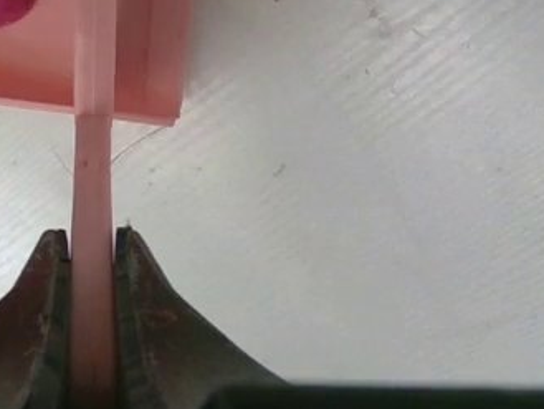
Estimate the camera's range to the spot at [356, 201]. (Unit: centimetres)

31.3 cm

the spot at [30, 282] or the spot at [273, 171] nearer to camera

The spot at [30, 282]

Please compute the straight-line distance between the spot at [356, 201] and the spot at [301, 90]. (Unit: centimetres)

5.3 cm

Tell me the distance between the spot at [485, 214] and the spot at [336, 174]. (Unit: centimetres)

5.9 cm

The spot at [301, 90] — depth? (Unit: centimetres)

29.2 cm

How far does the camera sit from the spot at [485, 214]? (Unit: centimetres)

31.0 cm

